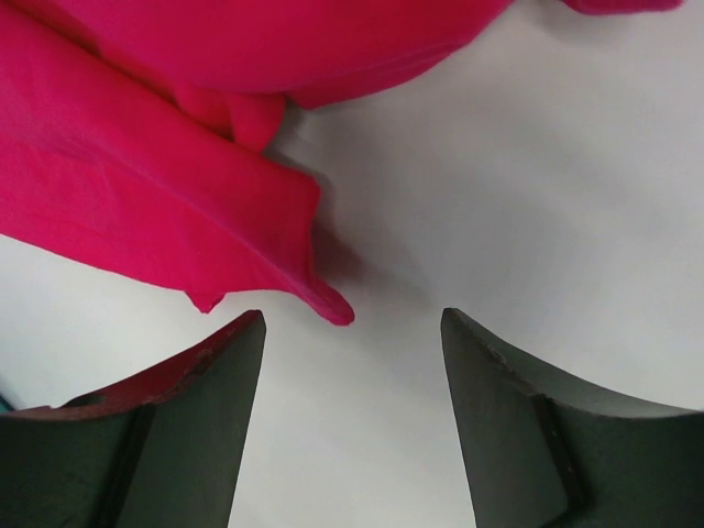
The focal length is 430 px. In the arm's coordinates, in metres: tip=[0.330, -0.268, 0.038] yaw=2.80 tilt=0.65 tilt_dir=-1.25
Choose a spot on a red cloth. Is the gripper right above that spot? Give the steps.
Red cloth: at (143, 107)
Going straight down, the gripper lands at: (376, 291)
Gap right in the picture ≈ -0.078 m
Gap up in the picture ≈ 0.070 m
Picture right, in the arm's axes = (cos(yaw), sin(yaw)) = (cos(2.80), sin(2.80)) = (-0.942, 0.335)
Picture up, in the arm's axes = (-sin(yaw), cos(yaw)) = (-0.335, -0.942)
Move = gap right · picture right + gap up · picture up = -0.078 · (-0.942, 0.335) + 0.070 · (-0.335, -0.942) = (0.050, -0.092) m
Target = tip + move = (0.330, -0.268) + (0.050, -0.092) = (0.380, -0.360) m
Distance to move = √(0.050² + (-0.092)²) = 0.105 m
Lined up (within 0.02 m)? 0.105 ≥ 0.02, so no
